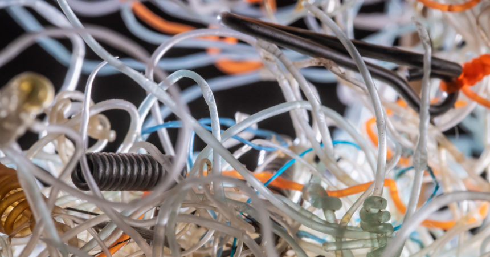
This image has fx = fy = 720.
From the black coiled spring near <121, 172> to the point at <167, 212> it is 0.9 cm.
Comparing the point at <450, 88> with the point at <7, 103>, the object at greater depth is the point at <450, 88>.
The range from the camera to the black coiled spring near <121, 172> is 7.5 cm.
